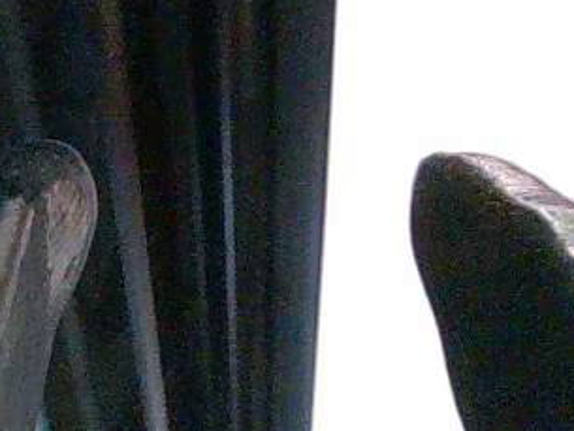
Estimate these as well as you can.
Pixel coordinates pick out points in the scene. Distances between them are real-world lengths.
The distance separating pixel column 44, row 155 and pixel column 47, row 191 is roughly 0.7 centimetres.
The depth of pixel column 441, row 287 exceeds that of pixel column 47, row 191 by 2.1 centimetres.
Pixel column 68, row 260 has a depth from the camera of 8.6 centimetres.
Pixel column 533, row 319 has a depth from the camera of 7.4 centimetres.
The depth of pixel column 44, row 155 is 8.2 centimetres.
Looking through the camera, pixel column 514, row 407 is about 7.6 centimetres away.
